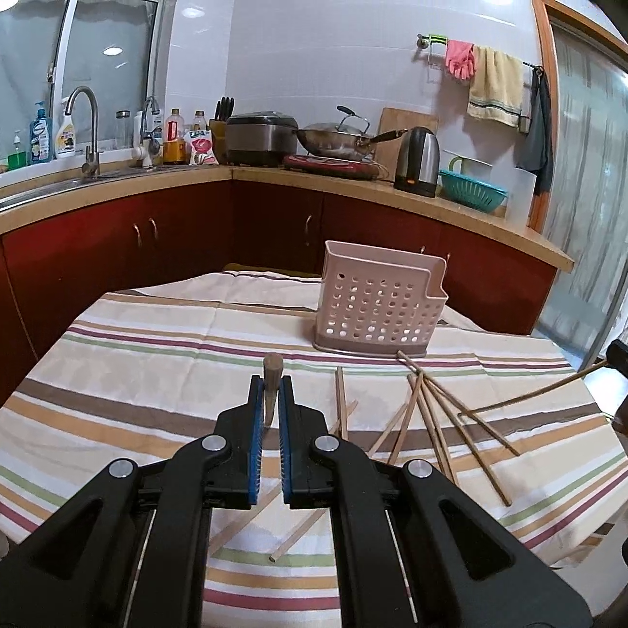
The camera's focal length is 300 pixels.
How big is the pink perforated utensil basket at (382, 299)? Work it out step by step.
Actual span ~ 15.8 cm
Edge pixels: (375, 355), (389, 248)
Apparent span = sqrt((389 - 375)**2 + (355 - 248)**2) = 108 px
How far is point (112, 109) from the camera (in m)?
1.081
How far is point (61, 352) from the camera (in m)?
0.371
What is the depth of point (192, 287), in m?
0.608
